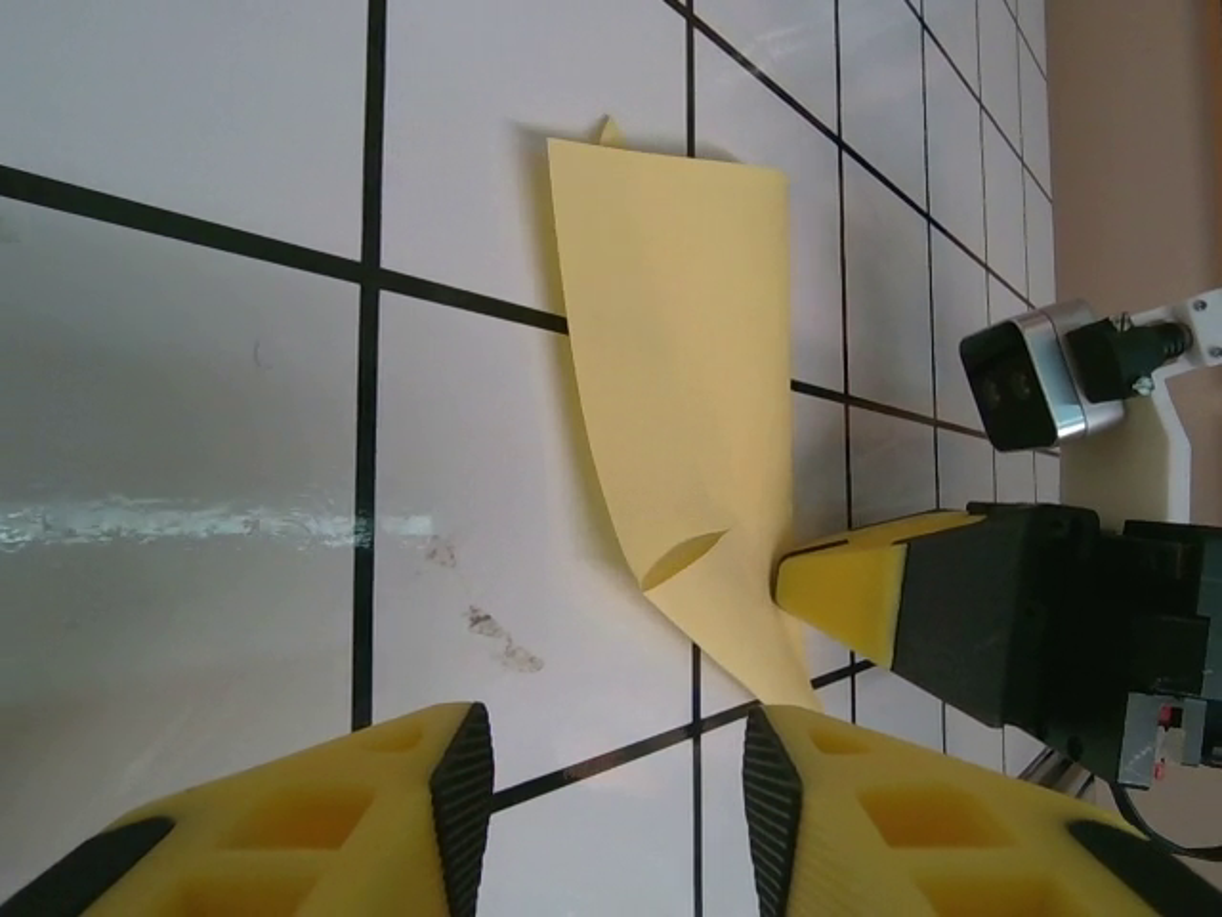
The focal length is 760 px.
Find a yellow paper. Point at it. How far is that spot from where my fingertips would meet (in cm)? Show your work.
Where the fingertips would meet: pixel (618, 738), depth ≈ 9.4 cm
Yellow paper: pixel (673, 243), depth ≈ 20.3 cm
Forward = object depth - fingertip depth = 20.3 - 9.4 = 10.9 cm
Right of the fingertips ≈ 1.6 cm
Down from the fingertips ≈ -9.3 cm
Distance = √(forward² + right² + down²) = √(10.9² + 1.6² + (-9.3)²) = 14.4 cm
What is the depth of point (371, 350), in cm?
13.5
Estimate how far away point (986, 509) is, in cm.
25.5
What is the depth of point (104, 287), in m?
0.104
